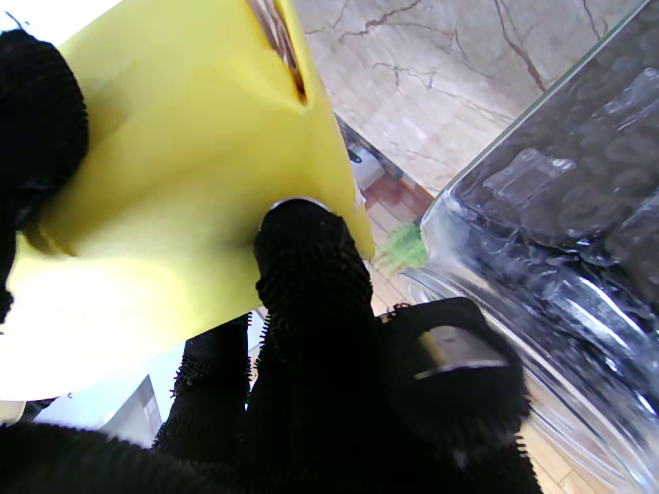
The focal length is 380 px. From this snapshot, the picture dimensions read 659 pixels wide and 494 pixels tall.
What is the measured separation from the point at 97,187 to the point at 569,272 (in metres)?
0.111

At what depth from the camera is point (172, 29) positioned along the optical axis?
82mm

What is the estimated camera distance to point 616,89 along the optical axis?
0.110m

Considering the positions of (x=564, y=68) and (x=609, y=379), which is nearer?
(x=609, y=379)

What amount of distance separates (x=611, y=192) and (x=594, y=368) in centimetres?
4.2

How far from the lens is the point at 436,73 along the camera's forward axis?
11.64 inches

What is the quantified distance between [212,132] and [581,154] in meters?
0.091

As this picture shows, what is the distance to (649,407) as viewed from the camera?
0.093m

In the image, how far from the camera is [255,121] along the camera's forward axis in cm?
8.3

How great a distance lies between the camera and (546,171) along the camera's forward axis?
105 mm

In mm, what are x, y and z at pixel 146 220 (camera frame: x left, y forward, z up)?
(43, 84, 6)

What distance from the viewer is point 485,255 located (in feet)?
0.367

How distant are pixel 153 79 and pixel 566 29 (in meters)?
0.196

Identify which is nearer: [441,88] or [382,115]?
[441,88]

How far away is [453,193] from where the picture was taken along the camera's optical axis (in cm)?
12.1

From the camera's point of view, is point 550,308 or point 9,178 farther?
point 550,308

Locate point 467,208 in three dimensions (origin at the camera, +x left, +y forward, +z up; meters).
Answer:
(-0.040, 0.116, 0.011)

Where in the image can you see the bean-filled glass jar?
(605,205)
